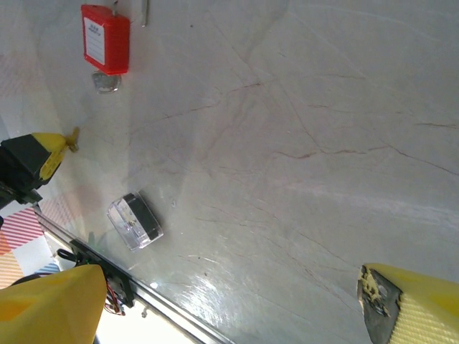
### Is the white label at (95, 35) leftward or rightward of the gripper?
left

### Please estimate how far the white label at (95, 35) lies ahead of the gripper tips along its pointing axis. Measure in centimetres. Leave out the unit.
18.8

